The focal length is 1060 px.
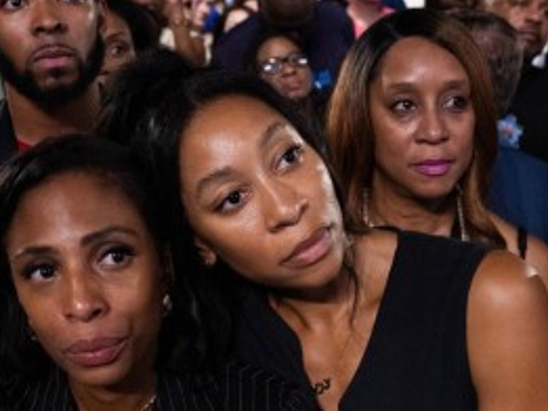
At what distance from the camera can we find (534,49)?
5.27 metres

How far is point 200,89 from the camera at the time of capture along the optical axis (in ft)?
6.07

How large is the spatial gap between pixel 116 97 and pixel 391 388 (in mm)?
783

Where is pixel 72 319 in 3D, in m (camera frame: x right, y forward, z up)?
(-0.30, 1.57, -0.17)

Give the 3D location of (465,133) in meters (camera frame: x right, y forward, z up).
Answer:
(0.45, 2.57, 0.17)

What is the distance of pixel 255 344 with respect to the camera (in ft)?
6.10

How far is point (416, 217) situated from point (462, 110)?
0.28m

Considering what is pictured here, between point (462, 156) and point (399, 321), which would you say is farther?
point (462, 156)

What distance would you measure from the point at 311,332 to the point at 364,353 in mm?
116

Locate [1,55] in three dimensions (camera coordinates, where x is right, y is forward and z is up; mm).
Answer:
(-710, 2762, 388)

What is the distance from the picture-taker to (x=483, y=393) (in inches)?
69.3

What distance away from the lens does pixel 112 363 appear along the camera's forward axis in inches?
63.0

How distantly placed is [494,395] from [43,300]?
0.75 metres

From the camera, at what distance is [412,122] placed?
2536 millimetres

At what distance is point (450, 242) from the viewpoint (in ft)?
6.19

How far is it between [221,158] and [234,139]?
4cm

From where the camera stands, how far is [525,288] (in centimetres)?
178

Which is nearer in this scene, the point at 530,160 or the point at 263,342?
the point at 263,342

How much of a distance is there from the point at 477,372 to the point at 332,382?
0.25 m

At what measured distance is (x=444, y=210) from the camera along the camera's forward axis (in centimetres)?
264
